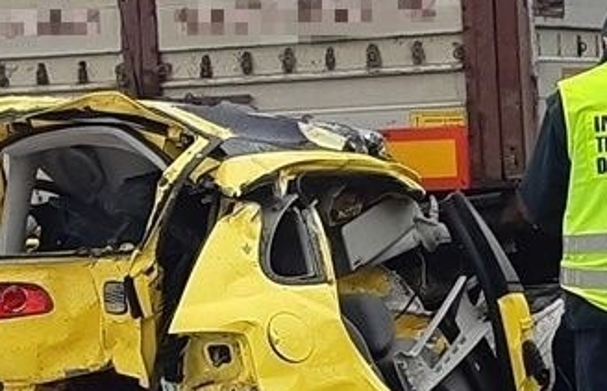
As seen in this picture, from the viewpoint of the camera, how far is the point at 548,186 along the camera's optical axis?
5.73m

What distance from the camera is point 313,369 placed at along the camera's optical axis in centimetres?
599

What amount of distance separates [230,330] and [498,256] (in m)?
1.31

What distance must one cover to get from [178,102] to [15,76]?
2.08 meters

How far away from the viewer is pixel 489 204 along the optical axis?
7.61 m

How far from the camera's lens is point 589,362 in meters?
5.70

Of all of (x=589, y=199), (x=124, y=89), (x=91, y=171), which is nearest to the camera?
(x=589, y=199)

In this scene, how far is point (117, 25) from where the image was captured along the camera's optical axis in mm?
8162

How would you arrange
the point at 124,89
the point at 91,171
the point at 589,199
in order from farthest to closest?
the point at 124,89 > the point at 91,171 > the point at 589,199

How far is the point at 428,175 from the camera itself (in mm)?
7527

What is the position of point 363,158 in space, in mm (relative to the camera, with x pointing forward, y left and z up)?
(6527, -188, 116)

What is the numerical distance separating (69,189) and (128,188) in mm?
277

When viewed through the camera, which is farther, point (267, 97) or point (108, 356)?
point (267, 97)

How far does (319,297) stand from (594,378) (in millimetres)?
879

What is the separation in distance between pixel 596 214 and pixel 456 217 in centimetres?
124

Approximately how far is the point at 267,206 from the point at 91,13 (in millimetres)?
2366

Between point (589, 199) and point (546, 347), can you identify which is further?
point (546, 347)

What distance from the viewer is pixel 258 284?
5.96 metres

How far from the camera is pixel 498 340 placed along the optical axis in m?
6.77

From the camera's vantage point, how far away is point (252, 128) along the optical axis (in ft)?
21.0

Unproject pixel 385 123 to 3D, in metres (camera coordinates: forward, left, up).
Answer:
(7.62, -0.30, 0.26)

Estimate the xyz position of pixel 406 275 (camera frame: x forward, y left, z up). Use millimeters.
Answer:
(6900, -340, -264)
